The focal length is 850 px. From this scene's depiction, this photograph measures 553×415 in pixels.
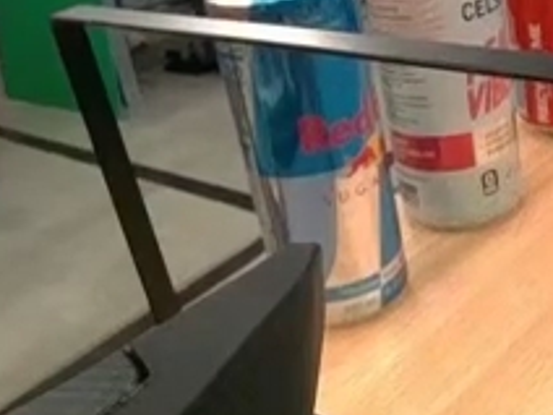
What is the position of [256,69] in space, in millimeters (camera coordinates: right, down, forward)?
(-6, -48, 297)

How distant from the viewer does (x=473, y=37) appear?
13.53 inches

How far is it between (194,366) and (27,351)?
2.109 meters

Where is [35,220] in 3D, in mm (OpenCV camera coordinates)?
(-713, 31, 2751)

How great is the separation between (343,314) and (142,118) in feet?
10.173

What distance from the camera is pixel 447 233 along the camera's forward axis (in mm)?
391

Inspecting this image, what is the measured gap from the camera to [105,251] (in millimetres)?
2454

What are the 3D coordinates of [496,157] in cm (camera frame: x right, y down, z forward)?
(10.2, -2.3, 37.8)

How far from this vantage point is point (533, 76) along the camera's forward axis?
0.527ft

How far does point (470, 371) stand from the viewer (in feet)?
0.972

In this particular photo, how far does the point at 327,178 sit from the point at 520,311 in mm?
90

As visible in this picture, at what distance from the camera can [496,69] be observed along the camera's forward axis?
16.7 cm

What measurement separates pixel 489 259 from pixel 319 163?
0.099m

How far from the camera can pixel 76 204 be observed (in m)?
2.780

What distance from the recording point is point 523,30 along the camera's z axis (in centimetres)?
42.5

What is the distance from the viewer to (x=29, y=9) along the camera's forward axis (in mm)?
3253
